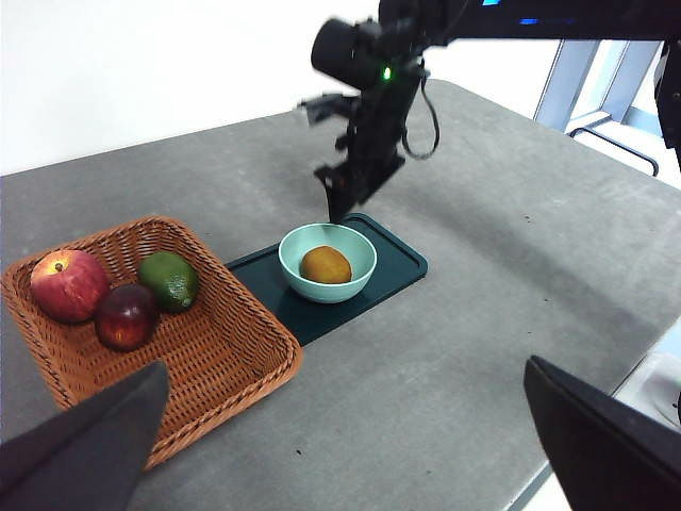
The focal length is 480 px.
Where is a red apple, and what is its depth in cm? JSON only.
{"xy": [69, 285], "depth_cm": 48.5}
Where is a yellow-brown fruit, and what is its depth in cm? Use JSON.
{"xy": [327, 265], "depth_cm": 58.8}
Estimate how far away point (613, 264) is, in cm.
73.4
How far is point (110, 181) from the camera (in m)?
0.757
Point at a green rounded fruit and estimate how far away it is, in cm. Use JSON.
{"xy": [169, 281], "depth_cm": 52.1}
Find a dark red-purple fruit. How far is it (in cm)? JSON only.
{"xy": [125, 318], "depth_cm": 47.5}
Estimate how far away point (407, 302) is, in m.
0.623
